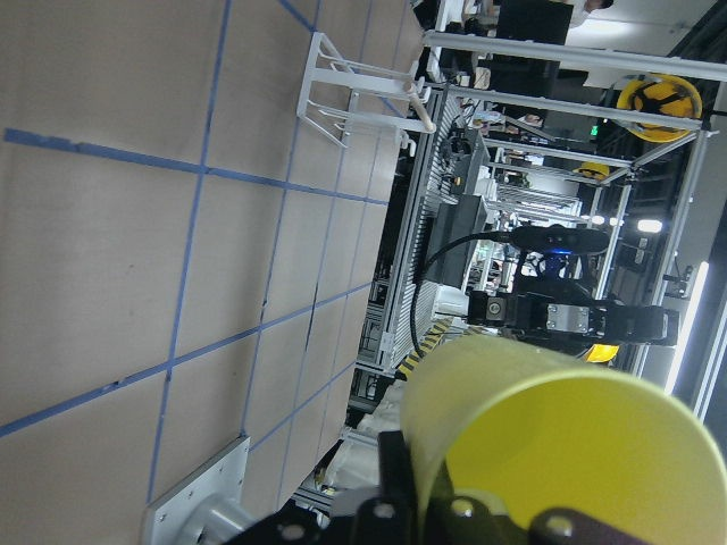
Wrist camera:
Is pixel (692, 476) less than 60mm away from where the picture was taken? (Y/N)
N

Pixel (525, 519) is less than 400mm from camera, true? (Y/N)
Y

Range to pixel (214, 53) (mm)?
589mm

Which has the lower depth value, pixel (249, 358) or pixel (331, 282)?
Pixel (249, 358)

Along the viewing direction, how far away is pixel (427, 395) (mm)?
161mm

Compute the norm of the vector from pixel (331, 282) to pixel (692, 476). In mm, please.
1048mm

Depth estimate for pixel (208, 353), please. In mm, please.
731mm

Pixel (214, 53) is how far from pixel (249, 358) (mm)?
470mm

